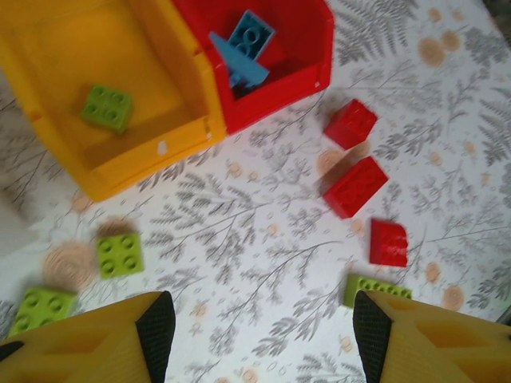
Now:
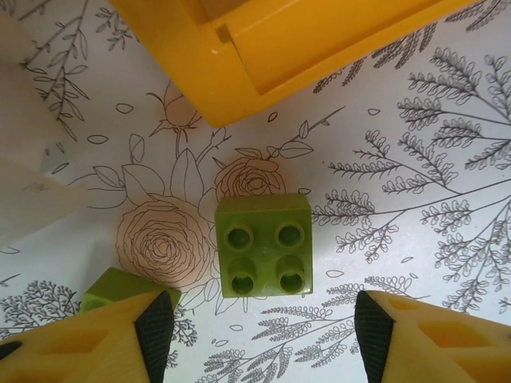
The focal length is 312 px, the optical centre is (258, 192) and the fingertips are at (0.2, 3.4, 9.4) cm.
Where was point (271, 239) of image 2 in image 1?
[120, 247]
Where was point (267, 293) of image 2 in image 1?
[120, 273]
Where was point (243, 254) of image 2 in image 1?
[108, 256]
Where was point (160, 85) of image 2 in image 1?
[71, 193]
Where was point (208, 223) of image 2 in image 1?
[94, 253]
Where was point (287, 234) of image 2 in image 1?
[127, 244]
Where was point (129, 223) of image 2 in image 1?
[51, 259]
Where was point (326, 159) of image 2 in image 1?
[148, 217]
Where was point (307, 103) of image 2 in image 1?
[137, 195]
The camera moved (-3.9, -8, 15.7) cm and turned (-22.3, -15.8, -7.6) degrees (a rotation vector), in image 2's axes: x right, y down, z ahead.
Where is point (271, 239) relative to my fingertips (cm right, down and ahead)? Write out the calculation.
Match in image 1: (120, 247)
Lens distortion: small
With the camera's turn undone = (120, 247) rotated by (22.3, 15.8, 7.6) degrees = (215, 112)
Disparity in y = 112 - 239 = -127 px
Pixels from centre = 112 - 192 = -80 px
Depth = (focal length * move down - pixels from centre * move ahead) / disparity = (312 * (-8) - (-80) * 15.7) / (-127) = (-2496 - (-1256)) / (-127) = -1240 / (-127) = 9.8 cm
Right of the camera = (x - centre x) * depth / focal length = (271 - 258) * 9.8 / 312 = 0.4 cm
Down from the camera = (y - centre y) * depth / focal length = (239 - 192) * 9.8 / 312 = 1.5 cm
Offset = (right, down, depth) - fingertips = (0.4, 1.5, 9.8) - (0.2, 3.4, 9.4) = (0.2, -1.9, 0.4) cm
Would closing now pinch that exact spot? maybe
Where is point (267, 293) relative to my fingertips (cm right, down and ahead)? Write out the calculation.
Match in image 1: (120, 273)
Lens distortion: small
With the camera's turn undone = (120, 273) rotated by (22.3, 15.8, 7.6) degrees = (215, 136)
Disparity in y = 136 - 293 = -157 px
Pixels from centre = 136 - 192 = -56 px
Depth = (focal length * move down - pixels from centre * move ahead) / disparity = (312 * (-8) - (-56) * 15.7) / (-157) = (-2496 - (-879.2)) / (-157) = -1616.8 / (-157) = 10.3 cm
Right of the camera = (x - centre x) * depth / focal length = (267 - 258) * 10.3 / 312 = 0.3 cm
Down from the camera = (y - centre y) * depth / focal length = (293 - 192) * 10.3 / 312 = 3.3 cm
Offset = (right, down, depth) - fingertips = (0.3, 3.3, 10.3) - (0.2, 3.4, 9.4) = (0.1, -0.1, 0.9) cm
Would closing now pinch that exact spot? maybe
